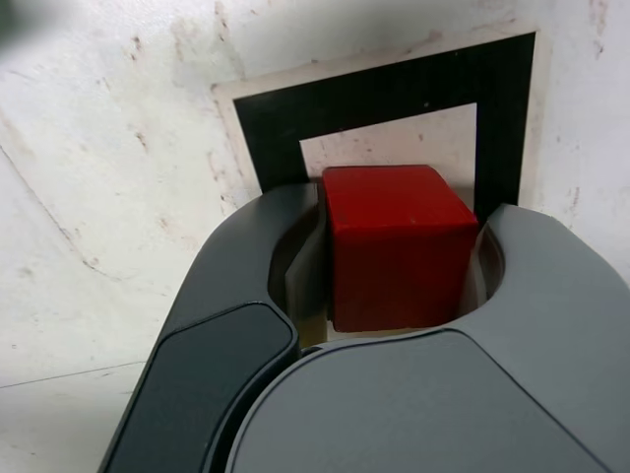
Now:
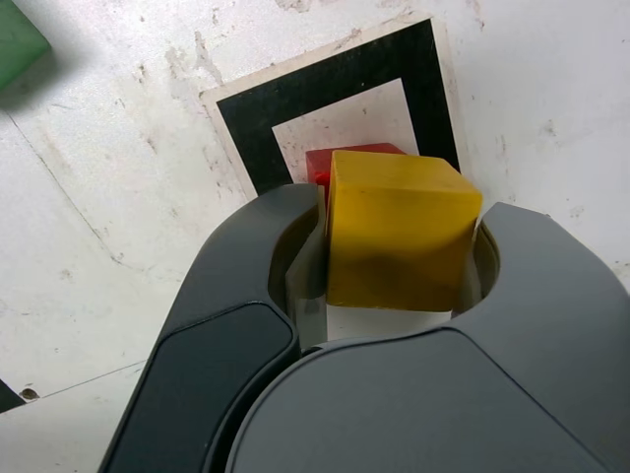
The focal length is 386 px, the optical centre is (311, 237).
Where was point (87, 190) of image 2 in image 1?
[55, 184]
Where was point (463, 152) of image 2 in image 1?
[525, 199]
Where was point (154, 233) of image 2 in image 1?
[136, 241]
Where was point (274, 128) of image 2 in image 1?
[302, 142]
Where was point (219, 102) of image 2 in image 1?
[236, 101]
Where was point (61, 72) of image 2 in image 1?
[22, 29]
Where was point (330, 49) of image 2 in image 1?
[395, 53]
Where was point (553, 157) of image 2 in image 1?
[628, 219]
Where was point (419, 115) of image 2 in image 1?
[486, 152]
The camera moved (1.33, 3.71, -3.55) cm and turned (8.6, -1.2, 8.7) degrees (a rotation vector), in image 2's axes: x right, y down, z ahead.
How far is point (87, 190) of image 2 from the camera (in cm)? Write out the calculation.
Match in image 1: (55, 184)
Lens distortion: small
Without the rotation = (55, 184) rotated by (-8.6, 1.2, -8.7) degrees = (66, 280)
Disparity in y = 280 − 190 = 90 px
Pixels from centre = 280 − 237 = 43 px
Depth = (focal length × move down − pixels from centre × move ahead) / disparity = (386 × 3.71 − 43 × (-3.55)) / 90 = (1432.06 − (-152.65)) / 90 = 1584.71 / 90 = 17.6 cm
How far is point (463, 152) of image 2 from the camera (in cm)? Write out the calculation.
Match in image 1: (525, 199)
Lens distortion: small
Without the rotation = (525, 199) rotated by (-8.6, 1.2, -8.7) degrees = (530, 224)
Disparity in y = 224 − 152 = 72 px
Pixels from centre = 224 − 237 = -13 px
Depth = (focal length × move down − pixels from centre × move ahead) / disparity = (386 × 3.71 − (-13) × (-3.55)) / 72 = (1432.06 − 46.15) / 72 = 1385.91 / 72 = 19.2 cm
